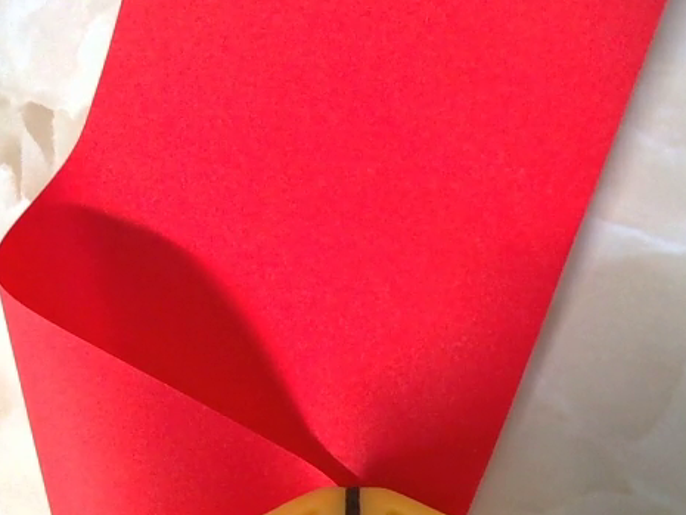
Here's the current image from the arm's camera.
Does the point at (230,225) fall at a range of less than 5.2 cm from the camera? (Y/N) N
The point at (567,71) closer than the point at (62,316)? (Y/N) Y
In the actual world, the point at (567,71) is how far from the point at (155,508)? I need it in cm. 10.3 cm
